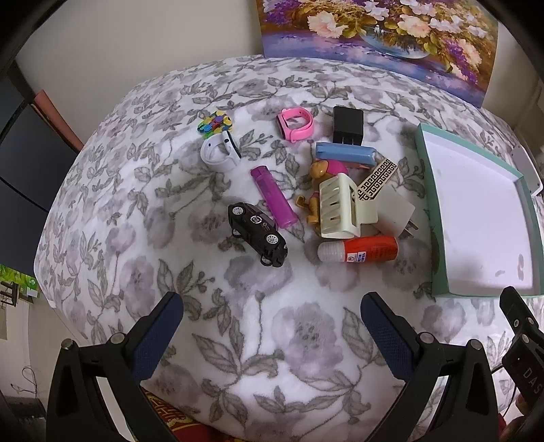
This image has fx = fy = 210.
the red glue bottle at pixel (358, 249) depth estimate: 0.174 m.
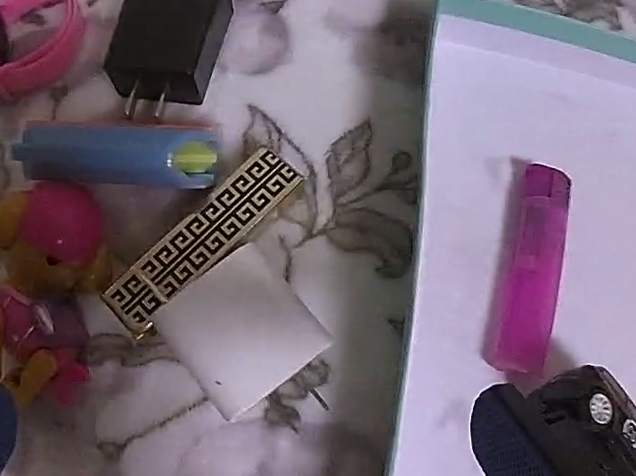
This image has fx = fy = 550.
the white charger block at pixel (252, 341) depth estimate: 0.164 m.
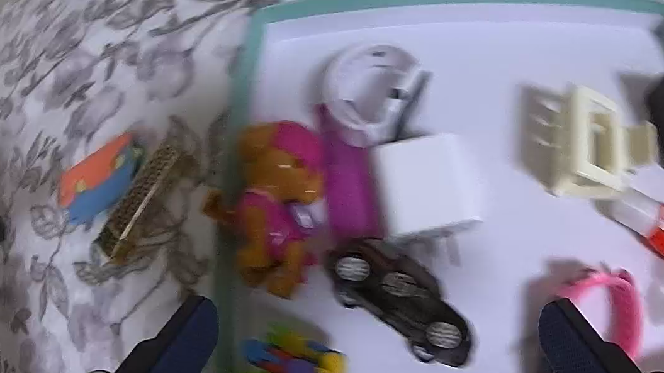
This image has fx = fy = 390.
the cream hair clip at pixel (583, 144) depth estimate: 0.159 m.
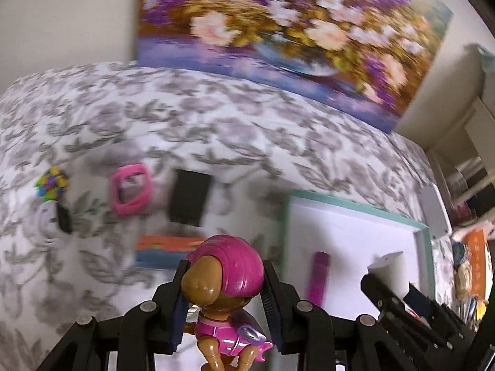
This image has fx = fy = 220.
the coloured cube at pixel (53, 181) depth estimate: 0.198 m.
